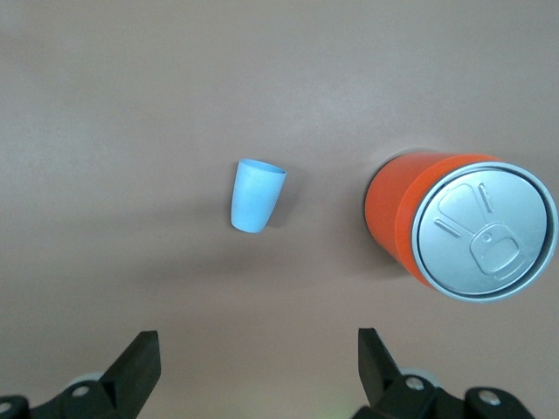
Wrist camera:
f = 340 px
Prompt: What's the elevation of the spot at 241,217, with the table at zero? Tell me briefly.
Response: It's 0.048 m up.

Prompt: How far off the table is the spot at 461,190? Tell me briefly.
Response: It's 0.200 m up.

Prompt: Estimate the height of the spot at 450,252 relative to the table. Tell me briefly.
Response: It's 0.200 m up.

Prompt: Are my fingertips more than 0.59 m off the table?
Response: No

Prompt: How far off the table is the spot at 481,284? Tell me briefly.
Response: It's 0.200 m up.

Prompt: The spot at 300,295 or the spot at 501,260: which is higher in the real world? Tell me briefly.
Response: The spot at 501,260 is higher.

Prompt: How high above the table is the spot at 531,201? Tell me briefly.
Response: It's 0.197 m up.

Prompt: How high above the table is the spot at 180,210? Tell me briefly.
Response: Its height is 0.000 m.

